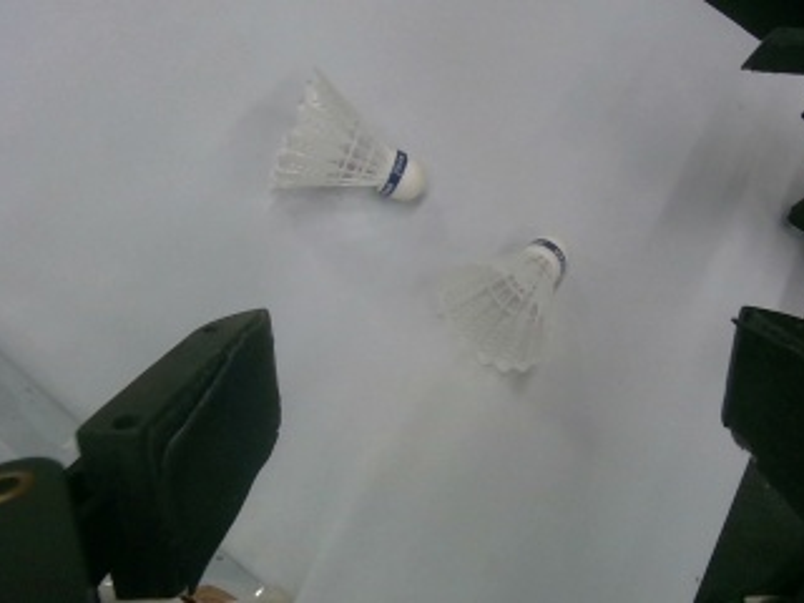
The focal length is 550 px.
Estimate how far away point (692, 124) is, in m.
0.40
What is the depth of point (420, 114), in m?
0.34
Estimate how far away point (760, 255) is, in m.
0.37
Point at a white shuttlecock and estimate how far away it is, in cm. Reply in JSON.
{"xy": [496, 295], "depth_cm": 31.1}
